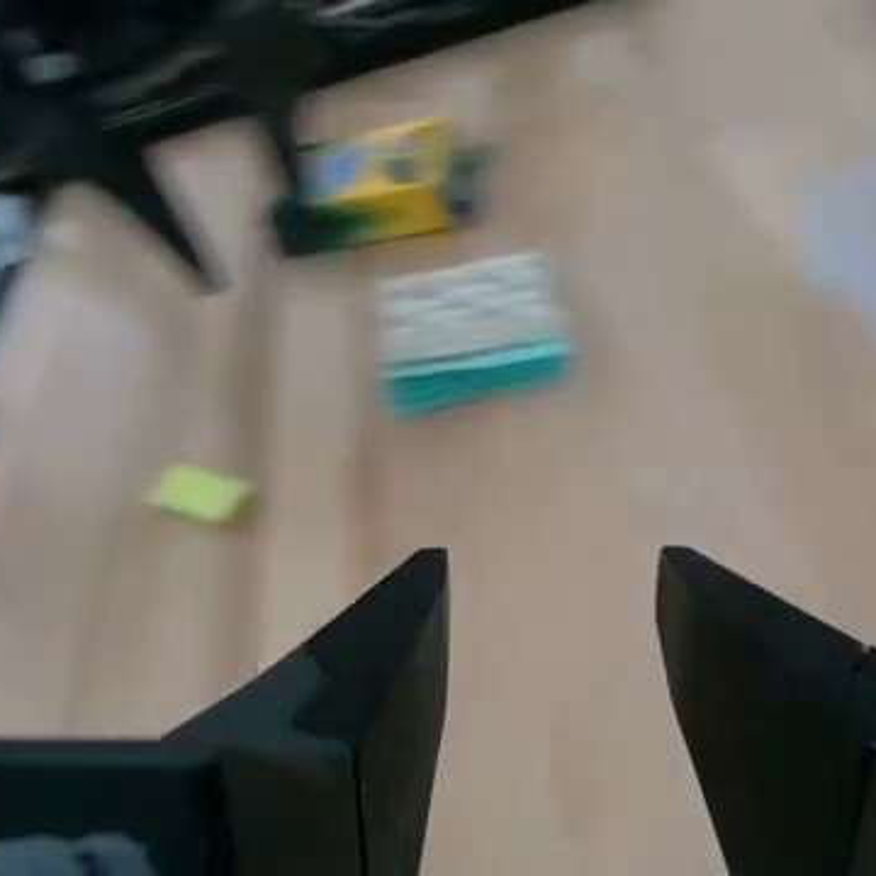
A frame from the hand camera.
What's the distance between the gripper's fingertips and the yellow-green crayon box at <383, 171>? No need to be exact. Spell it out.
thirty-five centimetres
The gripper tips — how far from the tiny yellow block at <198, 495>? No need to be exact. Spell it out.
twenty-five centimetres
